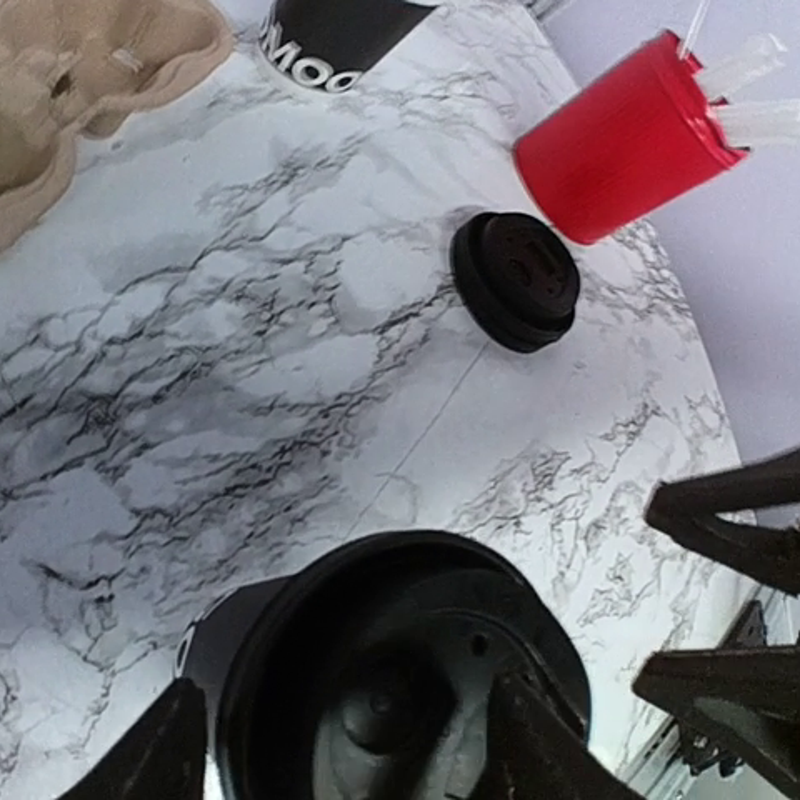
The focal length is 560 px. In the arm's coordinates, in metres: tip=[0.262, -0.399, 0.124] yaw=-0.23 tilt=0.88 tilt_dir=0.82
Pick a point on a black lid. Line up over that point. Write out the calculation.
Black lid: at (514, 267)
Where the gripper would land: (345, 703)
Gap right in the image ≈ 0.166 m
Gap up in the image ≈ 0.189 m
Image right, in the arm's axes = (cos(yaw), sin(yaw)) = (cos(-0.23), sin(-0.23)) = (0.974, -0.228)
Image up, in the arm's axes = (-sin(yaw), cos(yaw)) = (0.228, 0.974)
Move = gap right × image right + gap up × image up = 0.166 × (0.974, -0.228) + 0.189 × (0.228, 0.974) = (0.205, 0.146) m
Goal = tip + move = (0.262, -0.399) + (0.205, 0.146) = (0.467, -0.253) m
Distance to move = √(0.205² + 0.146²) = 0.252 m
Lined up already (within 0.02 m)? 0.252 ≥ 0.02, so no
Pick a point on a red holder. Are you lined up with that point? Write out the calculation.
Red holder: at (635, 140)
Where the gripper would land: (345, 703)
Gap right in the image ≈ 0.238 m
Gap up in the image ≈ 0.281 m
Image right, in the arm's axes = (cos(yaw), sin(yaw)) = (cos(-0.23), sin(-0.23)) = (0.974, -0.228)
Image up, in the arm's axes = (-sin(yaw), cos(yaw)) = (0.228, 0.974)
Move = gap right × image right + gap up × image up = 0.238 × (0.974, -0.228) + 0.281 × (0.228, 0.974) = (0.296, 0.219) m
Goal = tip + move = (0.262, -0.399) + (0.296, 0.219) = (0.558, -0.180) m
Distance to move = √(0.296² + 0.219²) = 0.368 m
Lined up (within 0.02 m)? 0.368 ≥ 0.02, so no
